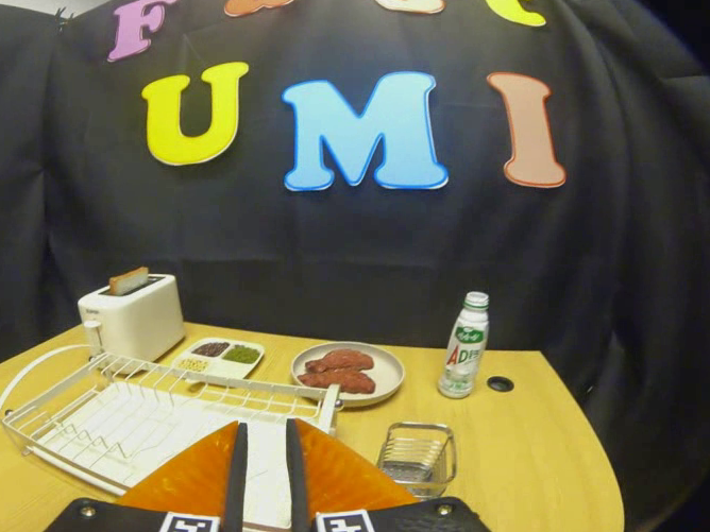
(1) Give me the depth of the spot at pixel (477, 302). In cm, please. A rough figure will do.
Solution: 51 cm from the camera.
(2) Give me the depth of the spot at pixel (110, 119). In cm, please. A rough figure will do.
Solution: 73 cm from the camera.
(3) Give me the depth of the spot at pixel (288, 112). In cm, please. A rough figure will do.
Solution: 71 cm from the camera.
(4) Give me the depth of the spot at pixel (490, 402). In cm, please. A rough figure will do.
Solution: 52 cm from the camera.
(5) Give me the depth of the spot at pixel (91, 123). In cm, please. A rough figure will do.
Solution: 73 cm from the camera.
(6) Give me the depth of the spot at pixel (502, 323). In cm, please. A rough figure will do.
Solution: 73 cm from the camera.
